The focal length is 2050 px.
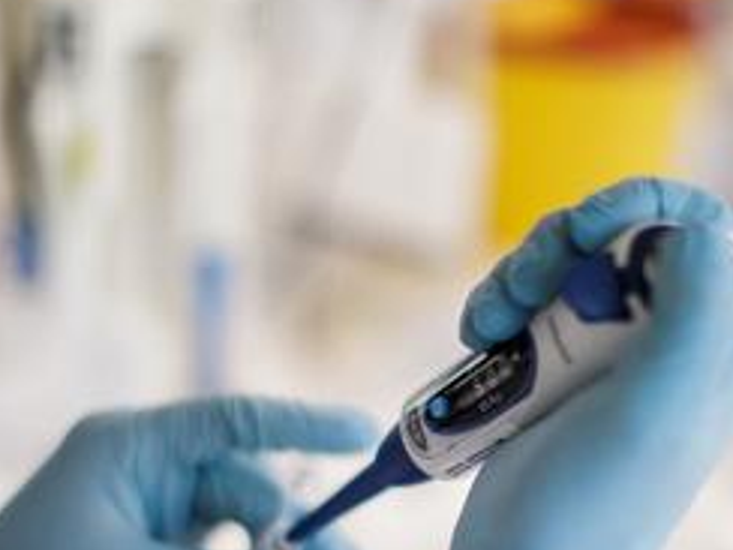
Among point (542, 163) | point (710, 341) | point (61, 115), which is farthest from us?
point (542, 163)

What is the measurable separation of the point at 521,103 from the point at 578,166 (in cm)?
8

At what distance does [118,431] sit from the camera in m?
1.13

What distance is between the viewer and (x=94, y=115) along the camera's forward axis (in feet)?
5.57

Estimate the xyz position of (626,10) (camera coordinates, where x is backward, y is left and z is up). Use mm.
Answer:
(-2060, -261, 265)

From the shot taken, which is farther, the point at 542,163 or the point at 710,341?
the point at 542,163

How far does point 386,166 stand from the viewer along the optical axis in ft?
6.70

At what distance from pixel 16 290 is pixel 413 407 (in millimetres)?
903

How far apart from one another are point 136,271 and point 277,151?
400mm

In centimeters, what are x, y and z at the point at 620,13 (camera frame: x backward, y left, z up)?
(-205, -25, 26)

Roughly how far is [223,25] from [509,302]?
2.63ft

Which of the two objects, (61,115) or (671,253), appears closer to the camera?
(671,253)

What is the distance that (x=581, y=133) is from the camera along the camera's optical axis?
195cm

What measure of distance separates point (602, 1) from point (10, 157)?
2.25 feet

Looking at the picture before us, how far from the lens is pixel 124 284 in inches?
70.3

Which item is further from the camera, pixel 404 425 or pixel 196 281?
pixel 196 281

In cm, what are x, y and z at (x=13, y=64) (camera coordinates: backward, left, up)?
(-170, 28, 17)

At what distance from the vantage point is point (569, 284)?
956 mm

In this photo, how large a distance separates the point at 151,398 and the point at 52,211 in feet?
0.59

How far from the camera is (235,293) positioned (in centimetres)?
174

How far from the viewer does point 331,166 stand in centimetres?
212

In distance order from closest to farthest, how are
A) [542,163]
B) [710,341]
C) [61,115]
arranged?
[710,341], [61,115], [542,163]

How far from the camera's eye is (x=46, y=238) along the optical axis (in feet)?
5.69
